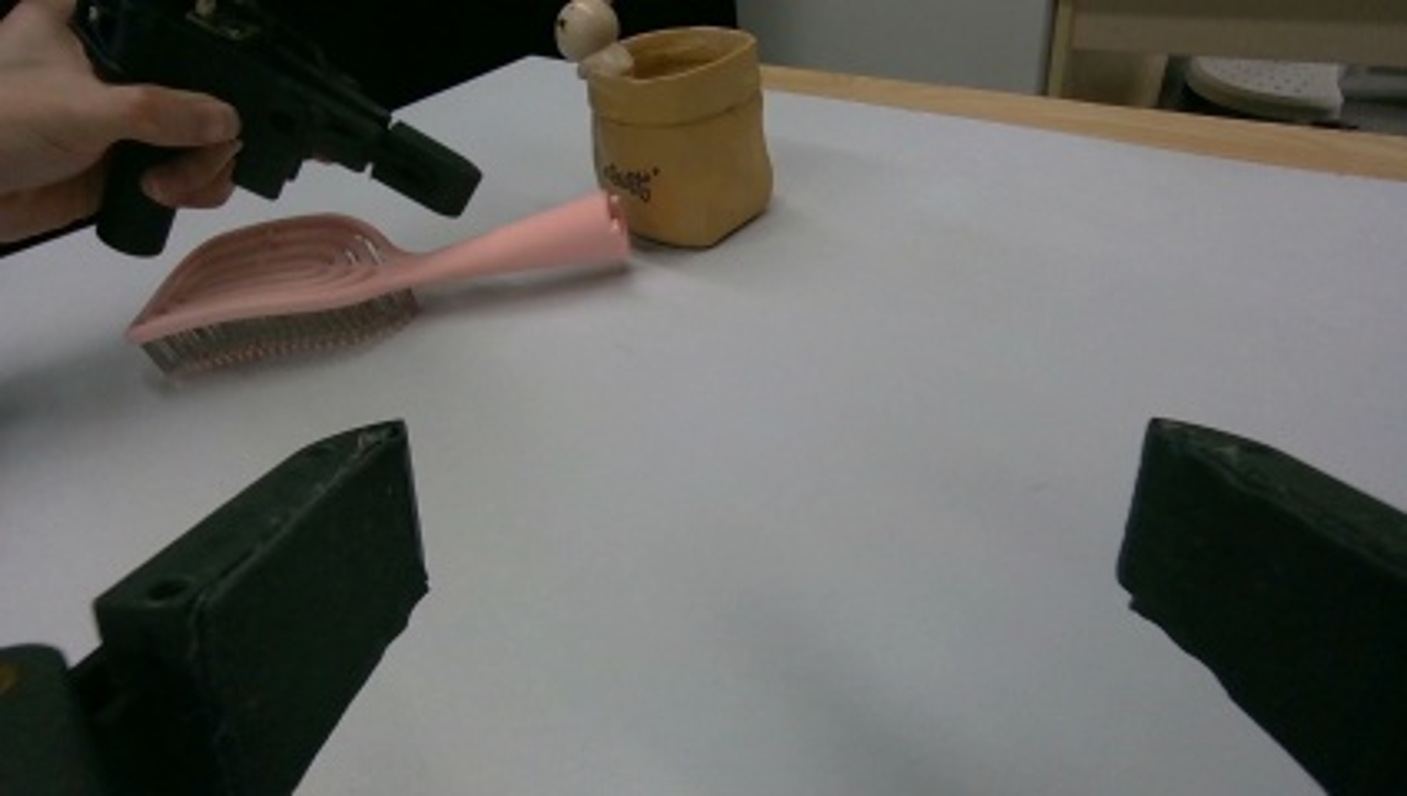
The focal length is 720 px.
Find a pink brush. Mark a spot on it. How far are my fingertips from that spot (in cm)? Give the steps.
Where the fingertips would meet: at (759, 439), depth: about 11.2 cm
Pink brush: at (296, 286), depth: about 29.9 cm
Forward = object depth - fingertip depth = 29.9 - 11.2 = 18.7 cm
Right of the fingertips: about -17.8 cm
Down from the fingertips: about -5.3 cm
Distance = sqrt(forward^2 + right^2 + down^2) = sqrt(18.7^2 + (-17.8)^2 + (-5.3)^2) = 26.4 cm
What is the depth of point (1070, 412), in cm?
21.3
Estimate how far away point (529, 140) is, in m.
0.486
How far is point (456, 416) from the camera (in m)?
0.264
